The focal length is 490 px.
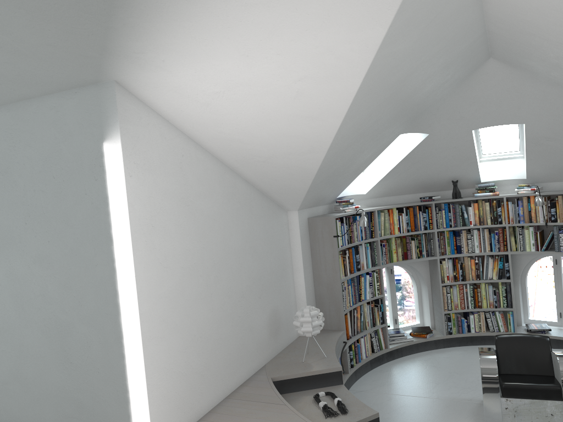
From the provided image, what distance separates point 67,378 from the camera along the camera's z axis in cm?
368

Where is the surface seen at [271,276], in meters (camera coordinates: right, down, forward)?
(-0.10, 0.86, 5.21)

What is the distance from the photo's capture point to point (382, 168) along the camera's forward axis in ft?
20.9

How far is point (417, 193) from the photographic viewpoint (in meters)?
7.06

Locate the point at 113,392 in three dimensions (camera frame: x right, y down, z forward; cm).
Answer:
(-120, 140, 349)

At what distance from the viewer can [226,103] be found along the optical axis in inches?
137

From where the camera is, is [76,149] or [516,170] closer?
[76,149]

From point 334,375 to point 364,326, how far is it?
5.73 feet

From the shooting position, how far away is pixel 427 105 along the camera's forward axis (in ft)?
16.5

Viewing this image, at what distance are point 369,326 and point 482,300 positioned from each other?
172cm

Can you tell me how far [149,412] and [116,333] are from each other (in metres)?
0.59

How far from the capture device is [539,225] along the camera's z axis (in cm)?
666

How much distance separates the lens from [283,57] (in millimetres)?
2924

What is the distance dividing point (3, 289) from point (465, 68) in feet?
14.8

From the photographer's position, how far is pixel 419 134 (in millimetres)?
5921

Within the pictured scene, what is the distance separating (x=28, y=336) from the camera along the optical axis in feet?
12.6

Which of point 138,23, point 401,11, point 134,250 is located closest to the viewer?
point 401,11

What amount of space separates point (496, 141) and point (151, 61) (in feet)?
58.9

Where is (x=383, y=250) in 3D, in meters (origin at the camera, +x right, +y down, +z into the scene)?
(1.37, 0.73, 6.55)

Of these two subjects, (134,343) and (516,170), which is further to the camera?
(516,170)

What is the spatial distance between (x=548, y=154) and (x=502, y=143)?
44.3 feet

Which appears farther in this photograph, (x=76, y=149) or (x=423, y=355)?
(x=423, y=355)

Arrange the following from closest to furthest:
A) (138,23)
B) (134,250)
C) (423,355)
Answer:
1. (138,23)
2. (134,250)
3. (423,355)
